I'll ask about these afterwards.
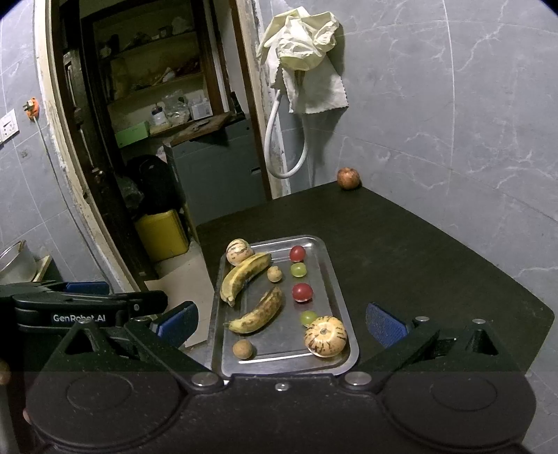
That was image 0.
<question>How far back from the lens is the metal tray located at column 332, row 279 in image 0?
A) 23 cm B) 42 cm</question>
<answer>B)</answer>
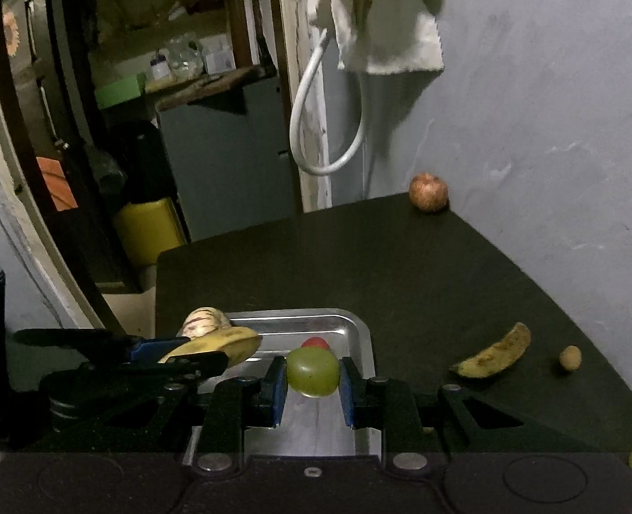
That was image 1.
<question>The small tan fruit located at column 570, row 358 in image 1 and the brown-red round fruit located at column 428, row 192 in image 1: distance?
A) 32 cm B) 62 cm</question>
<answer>A)</answer>
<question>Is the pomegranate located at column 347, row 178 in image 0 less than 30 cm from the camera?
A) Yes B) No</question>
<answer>B)</answer>
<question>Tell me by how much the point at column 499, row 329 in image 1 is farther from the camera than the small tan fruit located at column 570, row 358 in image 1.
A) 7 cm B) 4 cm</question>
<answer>A)</answer>
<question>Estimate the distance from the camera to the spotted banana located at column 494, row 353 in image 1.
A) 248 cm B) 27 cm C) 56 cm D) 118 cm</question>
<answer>B)</answer>
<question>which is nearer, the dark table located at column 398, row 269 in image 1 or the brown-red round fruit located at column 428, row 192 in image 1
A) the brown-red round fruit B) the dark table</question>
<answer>B)</answer>
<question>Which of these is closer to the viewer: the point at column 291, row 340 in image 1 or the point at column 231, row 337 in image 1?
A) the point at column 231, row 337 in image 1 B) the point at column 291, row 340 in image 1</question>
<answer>A)</answer>
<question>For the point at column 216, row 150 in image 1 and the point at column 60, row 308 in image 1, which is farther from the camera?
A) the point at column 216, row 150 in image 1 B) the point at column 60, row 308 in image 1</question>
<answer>A)</answer>
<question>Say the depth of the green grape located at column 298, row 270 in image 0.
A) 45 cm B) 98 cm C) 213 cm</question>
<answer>A)</answer>
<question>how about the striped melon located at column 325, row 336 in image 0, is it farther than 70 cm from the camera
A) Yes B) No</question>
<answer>B)</answer>
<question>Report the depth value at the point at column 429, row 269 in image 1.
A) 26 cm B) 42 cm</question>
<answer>B)</answer>
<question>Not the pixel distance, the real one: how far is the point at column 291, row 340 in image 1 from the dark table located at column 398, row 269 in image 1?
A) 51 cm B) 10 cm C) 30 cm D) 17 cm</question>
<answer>D)</answer>
